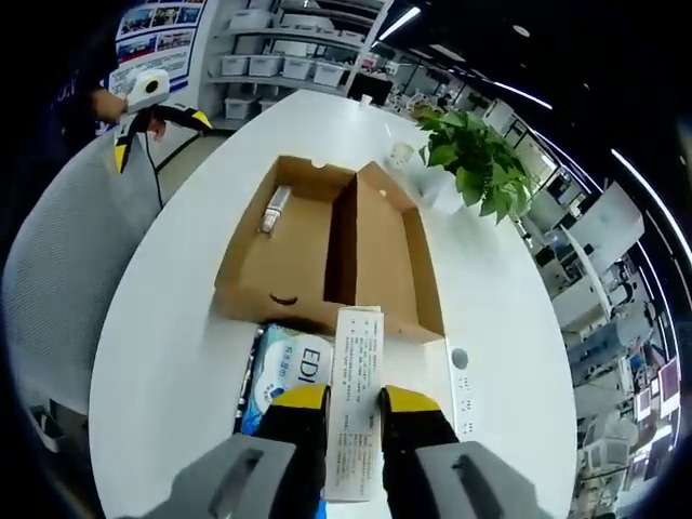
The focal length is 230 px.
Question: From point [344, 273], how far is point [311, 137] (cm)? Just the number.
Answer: 57.5

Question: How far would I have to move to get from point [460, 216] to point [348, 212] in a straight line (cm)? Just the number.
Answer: 45.3

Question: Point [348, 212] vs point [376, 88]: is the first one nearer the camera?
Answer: yes

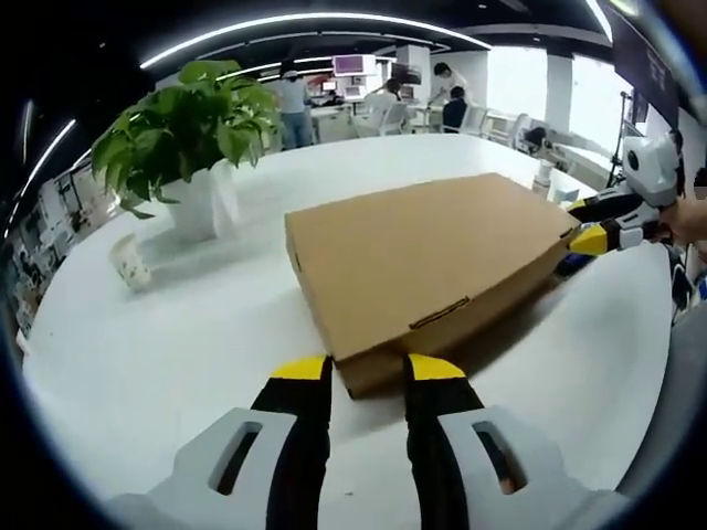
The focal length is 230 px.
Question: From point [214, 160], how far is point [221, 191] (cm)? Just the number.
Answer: 6.5

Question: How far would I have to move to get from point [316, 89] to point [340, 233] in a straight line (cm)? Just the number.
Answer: 665.3

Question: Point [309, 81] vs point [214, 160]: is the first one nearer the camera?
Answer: no

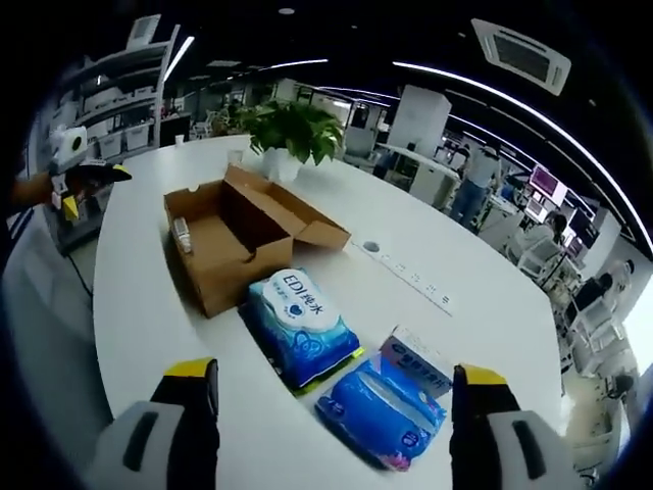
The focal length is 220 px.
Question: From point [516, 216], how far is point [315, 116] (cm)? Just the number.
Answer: 284.1

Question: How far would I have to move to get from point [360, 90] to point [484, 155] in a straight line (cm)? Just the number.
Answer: 475.6

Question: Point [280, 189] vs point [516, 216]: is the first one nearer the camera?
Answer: yes

